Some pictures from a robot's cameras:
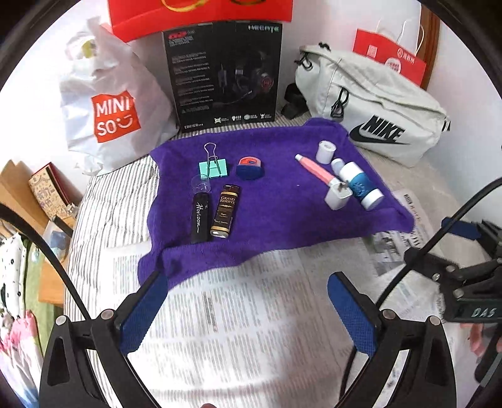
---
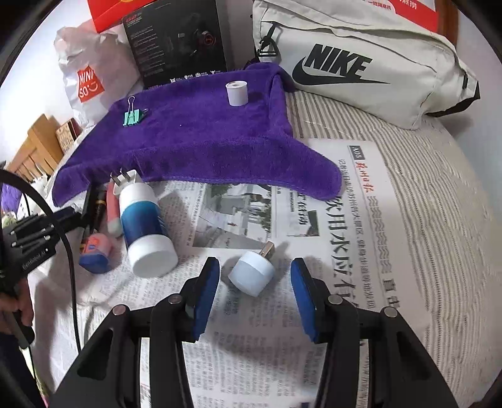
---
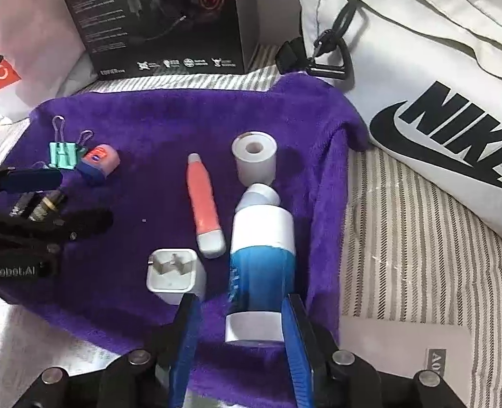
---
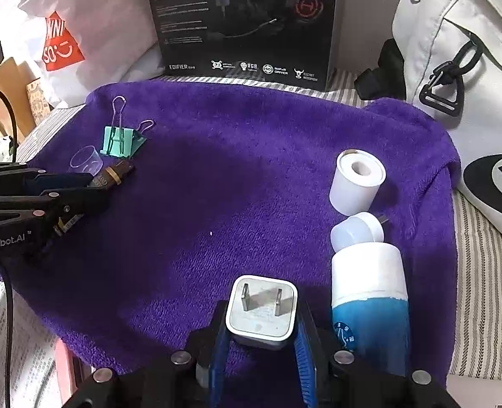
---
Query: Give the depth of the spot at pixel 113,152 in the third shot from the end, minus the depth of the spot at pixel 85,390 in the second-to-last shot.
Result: 16.5 cm
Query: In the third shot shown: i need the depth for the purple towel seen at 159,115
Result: 25.5 cm
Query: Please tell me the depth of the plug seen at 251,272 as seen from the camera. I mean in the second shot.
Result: 10.8 cm
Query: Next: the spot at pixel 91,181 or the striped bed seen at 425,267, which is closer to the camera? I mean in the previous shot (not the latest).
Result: the striped bed seen at 425,267
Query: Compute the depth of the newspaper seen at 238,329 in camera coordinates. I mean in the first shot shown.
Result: 18.0 cm
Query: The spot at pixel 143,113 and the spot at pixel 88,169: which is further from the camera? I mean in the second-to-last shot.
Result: the spot at pixel 143,113
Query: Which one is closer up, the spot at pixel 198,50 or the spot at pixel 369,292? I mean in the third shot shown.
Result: the spot at pixel 369,292
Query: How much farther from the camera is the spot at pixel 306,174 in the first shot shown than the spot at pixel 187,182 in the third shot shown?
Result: 7.3 cm
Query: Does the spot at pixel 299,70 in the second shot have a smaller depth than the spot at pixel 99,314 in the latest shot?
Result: no
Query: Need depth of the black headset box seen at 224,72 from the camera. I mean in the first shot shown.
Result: 27.9 cm
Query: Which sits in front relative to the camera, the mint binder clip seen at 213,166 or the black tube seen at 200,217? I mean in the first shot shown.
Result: the black tube
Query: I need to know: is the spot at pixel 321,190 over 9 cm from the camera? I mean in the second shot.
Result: yes
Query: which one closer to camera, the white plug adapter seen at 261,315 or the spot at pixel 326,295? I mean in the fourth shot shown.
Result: the white plug adapter seen at 261,315
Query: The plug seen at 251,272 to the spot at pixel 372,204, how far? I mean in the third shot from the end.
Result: 11.3 cm
